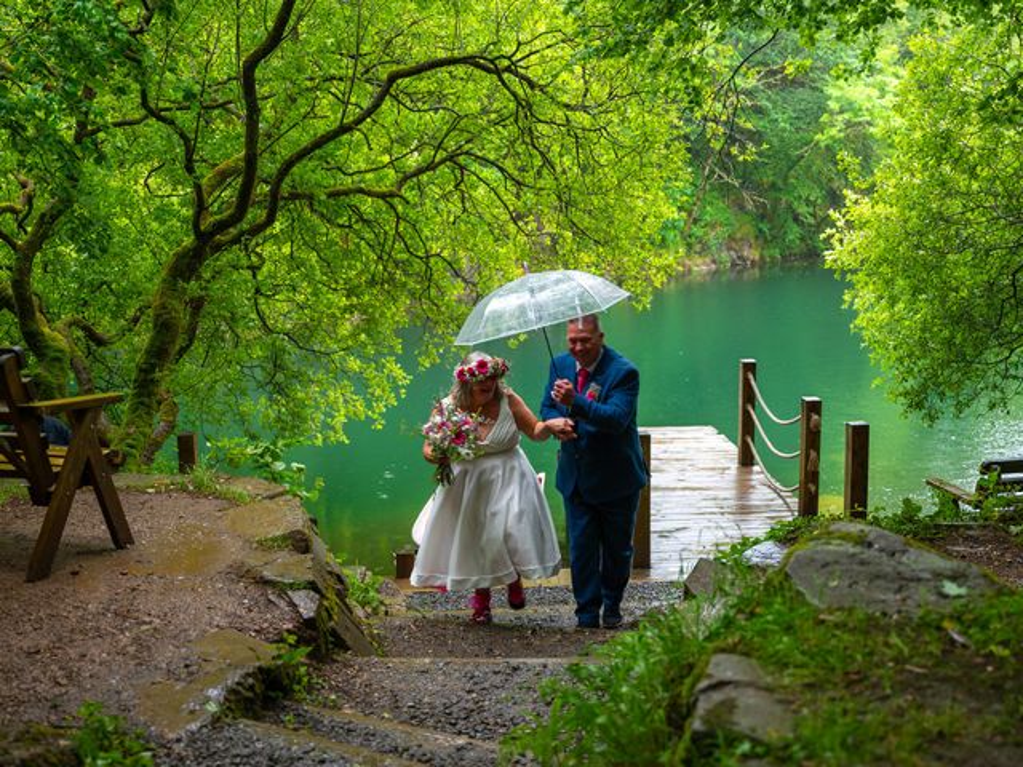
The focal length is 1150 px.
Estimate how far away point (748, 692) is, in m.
2.711
